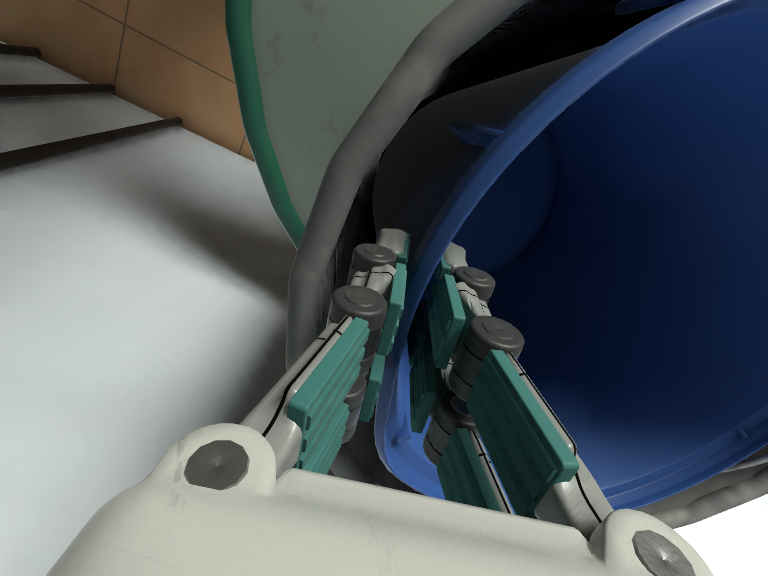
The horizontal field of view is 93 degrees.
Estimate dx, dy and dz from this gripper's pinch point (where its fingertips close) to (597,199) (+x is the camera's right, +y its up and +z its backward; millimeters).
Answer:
(197, 93, -206)

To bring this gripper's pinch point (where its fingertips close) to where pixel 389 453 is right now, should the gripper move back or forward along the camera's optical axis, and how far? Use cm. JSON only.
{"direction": "forward", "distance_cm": 2.8}

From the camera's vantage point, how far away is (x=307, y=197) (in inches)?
17.74

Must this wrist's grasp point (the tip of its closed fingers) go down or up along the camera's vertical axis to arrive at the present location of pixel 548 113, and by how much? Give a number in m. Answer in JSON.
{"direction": "up", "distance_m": 0.057}

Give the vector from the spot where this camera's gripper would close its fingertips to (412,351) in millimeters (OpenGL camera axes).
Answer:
(2, -19, -3)

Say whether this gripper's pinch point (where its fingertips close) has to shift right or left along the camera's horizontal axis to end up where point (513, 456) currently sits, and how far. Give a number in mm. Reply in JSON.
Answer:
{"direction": "right", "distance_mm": 17}

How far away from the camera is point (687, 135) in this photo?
0.810ft

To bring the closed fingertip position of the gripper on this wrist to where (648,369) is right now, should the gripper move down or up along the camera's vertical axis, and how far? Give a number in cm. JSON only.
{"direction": "down", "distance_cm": 5.8}

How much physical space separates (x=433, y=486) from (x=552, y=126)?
0.341 meters

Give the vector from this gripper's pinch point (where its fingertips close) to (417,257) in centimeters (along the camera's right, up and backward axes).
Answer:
(0.2, 1.8, 2.1)

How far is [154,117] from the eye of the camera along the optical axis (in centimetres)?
97.7

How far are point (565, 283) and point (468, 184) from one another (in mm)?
308

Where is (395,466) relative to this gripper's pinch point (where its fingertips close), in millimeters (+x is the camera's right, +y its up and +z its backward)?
(-4, -80, -30)

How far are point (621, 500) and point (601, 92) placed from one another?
28.4 cm

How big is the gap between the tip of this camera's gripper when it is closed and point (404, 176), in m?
0.109

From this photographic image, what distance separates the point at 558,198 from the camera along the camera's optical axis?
40.3 cm

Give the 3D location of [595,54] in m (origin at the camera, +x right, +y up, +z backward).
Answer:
(0.061, 0.068, -0.106)

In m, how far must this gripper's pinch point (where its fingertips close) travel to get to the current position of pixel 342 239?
0.073

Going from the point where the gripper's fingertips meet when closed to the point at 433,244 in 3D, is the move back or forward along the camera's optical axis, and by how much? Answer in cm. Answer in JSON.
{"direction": "back", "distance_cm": 2.8}

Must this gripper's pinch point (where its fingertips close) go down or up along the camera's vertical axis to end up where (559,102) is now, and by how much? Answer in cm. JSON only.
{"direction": "up", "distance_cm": 6.0}
